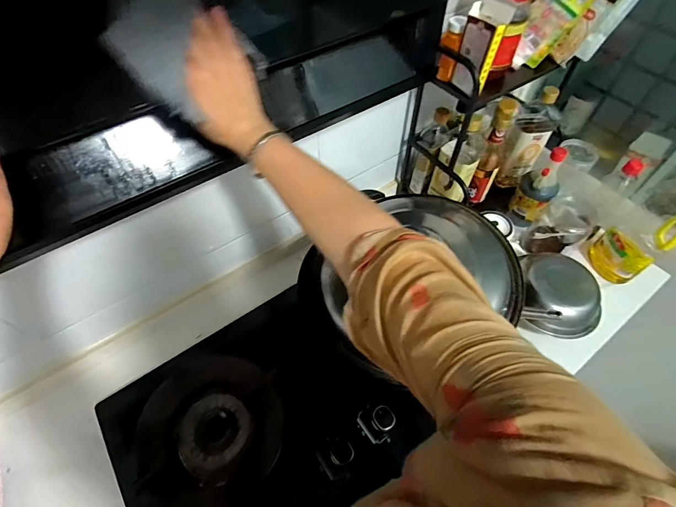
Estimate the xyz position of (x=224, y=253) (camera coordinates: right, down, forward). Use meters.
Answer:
(-0.244, -0.001, 0.773)

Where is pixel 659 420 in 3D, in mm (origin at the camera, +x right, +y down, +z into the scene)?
(939, 487, 1053)

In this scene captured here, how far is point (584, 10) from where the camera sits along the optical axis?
719 mm

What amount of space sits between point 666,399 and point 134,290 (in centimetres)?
140.6

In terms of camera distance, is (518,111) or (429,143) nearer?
(429,143)

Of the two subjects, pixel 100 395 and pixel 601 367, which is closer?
pixel 100 395

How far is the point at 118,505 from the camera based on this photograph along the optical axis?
59.0 cm

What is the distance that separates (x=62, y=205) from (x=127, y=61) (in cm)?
30.1

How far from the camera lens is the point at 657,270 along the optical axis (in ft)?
2.896

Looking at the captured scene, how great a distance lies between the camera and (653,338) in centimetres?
98.3

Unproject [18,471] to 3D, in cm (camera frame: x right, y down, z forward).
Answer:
(-55.3, 37.7, 62.4)

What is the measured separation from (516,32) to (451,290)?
62.2 centimetres

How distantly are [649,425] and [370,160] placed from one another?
114.4 centimetres

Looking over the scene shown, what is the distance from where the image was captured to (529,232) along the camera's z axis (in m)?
0.917

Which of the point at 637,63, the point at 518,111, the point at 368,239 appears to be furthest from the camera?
the point at 518,111

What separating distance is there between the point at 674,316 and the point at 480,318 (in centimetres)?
100.0

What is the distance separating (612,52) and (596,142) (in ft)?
0.693

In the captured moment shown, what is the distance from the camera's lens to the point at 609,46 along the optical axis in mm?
839

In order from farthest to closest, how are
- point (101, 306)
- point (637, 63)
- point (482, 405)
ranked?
point (637, 63) → point (101, 306) → point (482, 405)

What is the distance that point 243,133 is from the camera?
16.69 inches

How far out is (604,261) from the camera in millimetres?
850

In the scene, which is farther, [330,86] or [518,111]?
[518,111]

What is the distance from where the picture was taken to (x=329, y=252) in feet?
1.290
